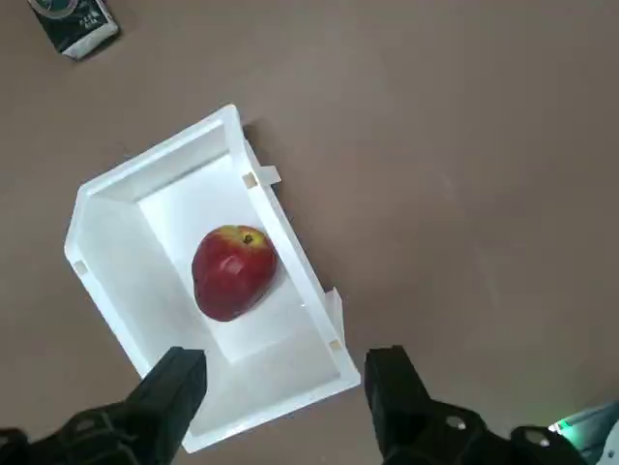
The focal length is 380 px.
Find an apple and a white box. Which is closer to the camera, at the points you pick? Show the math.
Apple: at (235, 259), depth ≈ 31.0 cm
White box: at (142, 217), depth ≈ 36.8 cm
Comparison: 31.0 < 36.8
Closer to the camera: apple
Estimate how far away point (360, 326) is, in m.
0.388
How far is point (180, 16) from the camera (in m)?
0.340
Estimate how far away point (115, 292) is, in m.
0.286
